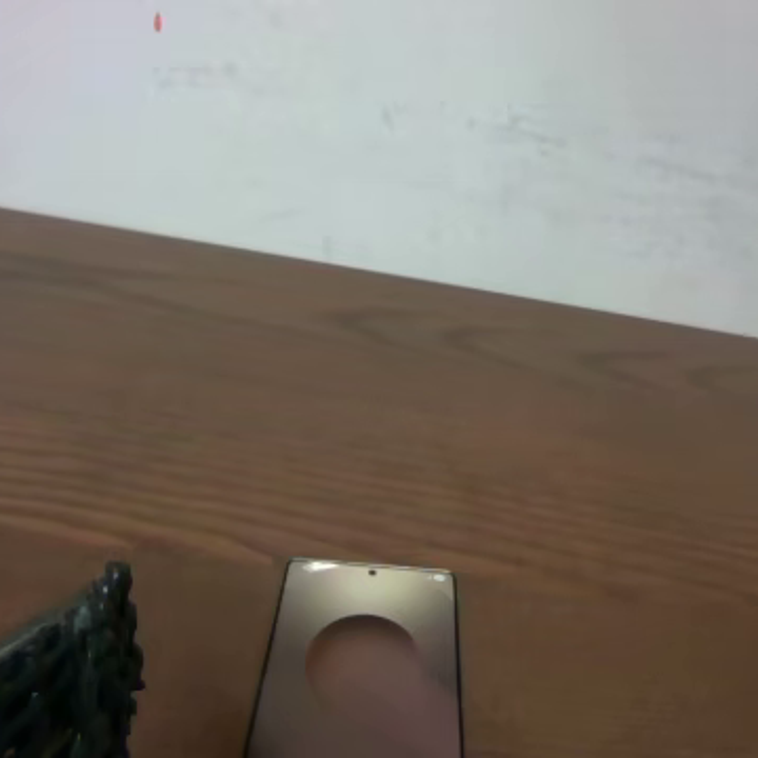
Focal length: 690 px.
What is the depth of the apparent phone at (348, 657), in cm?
28.2
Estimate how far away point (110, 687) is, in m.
0.089
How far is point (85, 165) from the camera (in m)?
0.552
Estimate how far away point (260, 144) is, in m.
0.552
